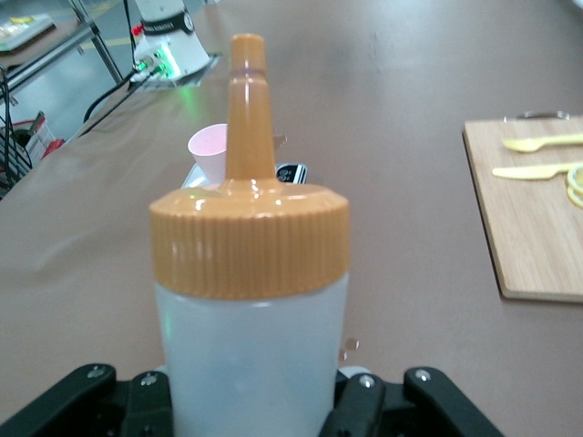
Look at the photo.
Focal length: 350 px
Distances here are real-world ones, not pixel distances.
The spot at (202, 103) and the spot at (92, 179) are 31 cm apart.
The spot at (240, 115) has a depth from the camera of 9 cm.
Seen from the camera, the spot at (202, 103) lies at a depth of 85 cm.
Checking the spot at (27, 358) against the spot at (375, 423), the one with less depth is the spot at (375, 423).
In camera coordinates, the spot at (92, 179) has a depth of 70 cm.
The spot at (148, 96) appears at a camera distance of 93 cm.
The segment joining the spot at (375, 423) and the spot at (240, 115) has a length of 9 cm.
